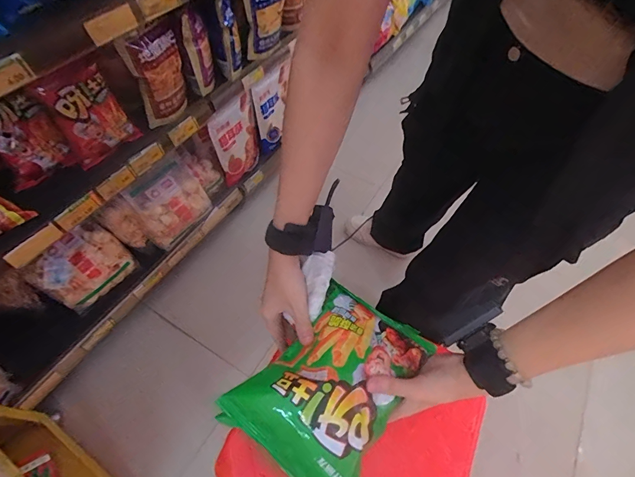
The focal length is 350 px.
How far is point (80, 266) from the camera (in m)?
0.817
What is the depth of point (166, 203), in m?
0.891
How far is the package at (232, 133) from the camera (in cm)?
102.4
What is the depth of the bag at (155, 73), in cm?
74.7
